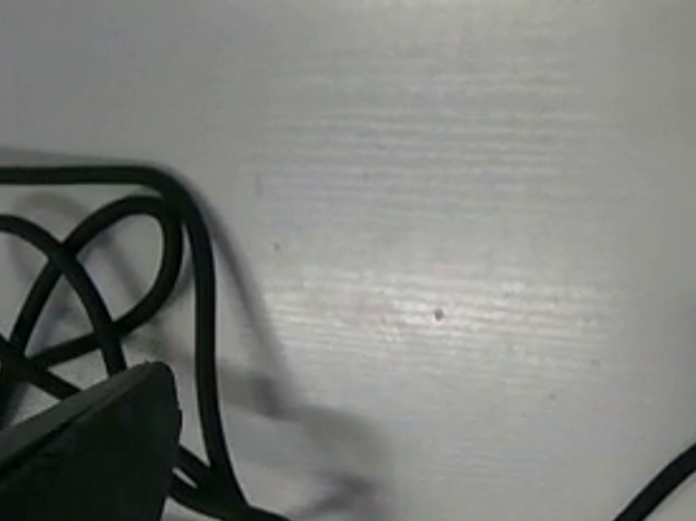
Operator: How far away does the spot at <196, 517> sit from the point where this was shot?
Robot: Roughly 37.9 centimetres.
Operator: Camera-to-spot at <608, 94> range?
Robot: Roughly 28.4 centimetres.
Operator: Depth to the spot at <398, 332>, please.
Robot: Roughly 32.9 centimetres.
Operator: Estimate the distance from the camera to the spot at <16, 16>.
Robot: Roughly 36.5 centimetres.
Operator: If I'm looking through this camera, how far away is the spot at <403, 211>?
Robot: Roughly 31.9 centimetres.
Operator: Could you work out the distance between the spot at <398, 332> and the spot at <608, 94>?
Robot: Roughly 10.4 centimetres.
